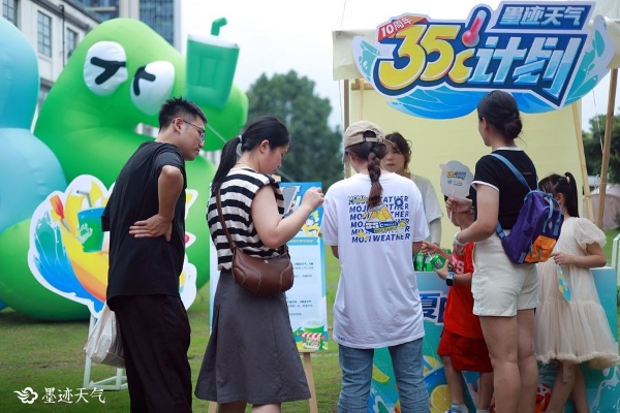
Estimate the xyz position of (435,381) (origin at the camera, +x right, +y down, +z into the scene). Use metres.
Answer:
(0.65, 0.91, 3.85)

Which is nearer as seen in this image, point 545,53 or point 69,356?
point 545,53

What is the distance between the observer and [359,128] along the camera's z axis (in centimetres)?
292

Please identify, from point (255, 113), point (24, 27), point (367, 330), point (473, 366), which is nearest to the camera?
point (367, 330)

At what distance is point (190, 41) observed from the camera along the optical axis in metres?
7.59

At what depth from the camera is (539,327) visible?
12.1 ft

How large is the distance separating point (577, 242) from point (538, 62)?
0.96m

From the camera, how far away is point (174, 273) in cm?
294

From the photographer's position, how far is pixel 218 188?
2.63m

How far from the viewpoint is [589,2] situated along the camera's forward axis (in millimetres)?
3773

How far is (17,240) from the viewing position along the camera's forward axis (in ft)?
24.2

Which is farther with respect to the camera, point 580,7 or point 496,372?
point 580,7

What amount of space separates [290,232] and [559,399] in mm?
1957

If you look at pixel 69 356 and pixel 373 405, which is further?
pixel 69 356

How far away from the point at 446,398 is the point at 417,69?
1709 mm

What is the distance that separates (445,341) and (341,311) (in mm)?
958

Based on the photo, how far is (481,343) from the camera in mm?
3551

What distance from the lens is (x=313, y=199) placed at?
260 centimetres

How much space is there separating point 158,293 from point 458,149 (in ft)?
12.7

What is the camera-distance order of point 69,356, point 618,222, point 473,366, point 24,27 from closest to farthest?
point 473,366
point 69,356
point 24,27
point 618,222

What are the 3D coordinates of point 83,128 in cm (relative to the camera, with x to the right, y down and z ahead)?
(-247, -85, 807)

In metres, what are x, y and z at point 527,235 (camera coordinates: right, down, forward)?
(0.88, 0.12, 2.99)

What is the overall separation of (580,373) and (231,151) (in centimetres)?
220
